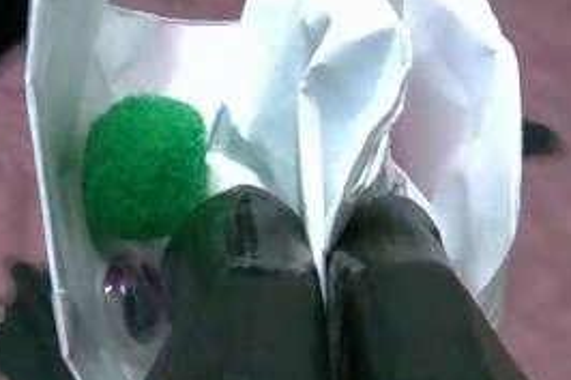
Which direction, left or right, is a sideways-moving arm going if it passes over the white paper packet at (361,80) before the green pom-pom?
Left
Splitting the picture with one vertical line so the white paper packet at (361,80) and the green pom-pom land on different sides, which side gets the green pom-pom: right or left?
Left
